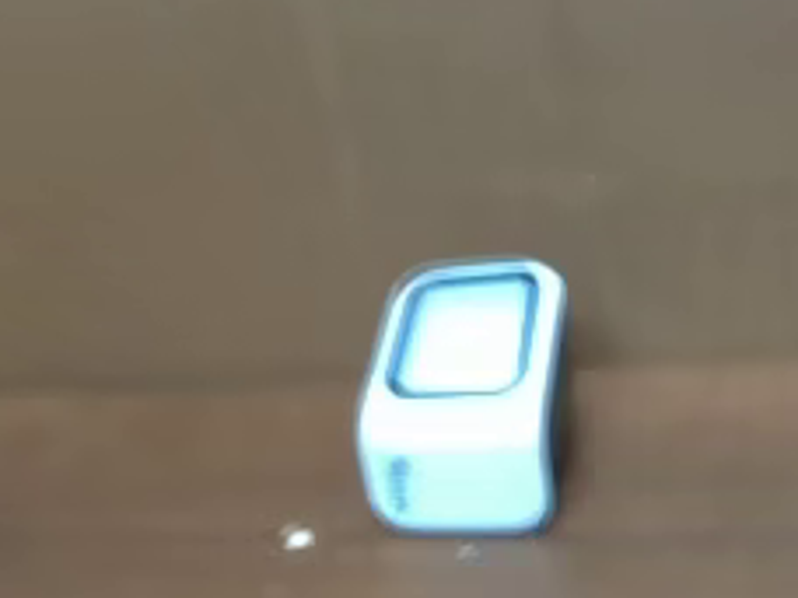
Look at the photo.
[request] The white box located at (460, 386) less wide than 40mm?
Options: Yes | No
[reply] No
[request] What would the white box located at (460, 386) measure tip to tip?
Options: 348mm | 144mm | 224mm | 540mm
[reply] 144mm
